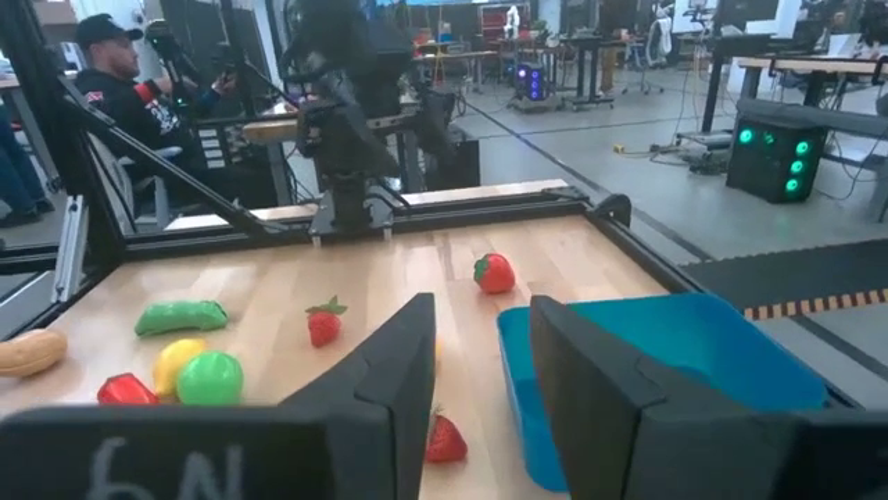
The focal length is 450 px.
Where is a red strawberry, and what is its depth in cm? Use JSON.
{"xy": [325, 324], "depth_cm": 45.0}
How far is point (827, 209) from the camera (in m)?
2.686
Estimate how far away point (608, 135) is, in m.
4.499
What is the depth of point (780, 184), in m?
2.776
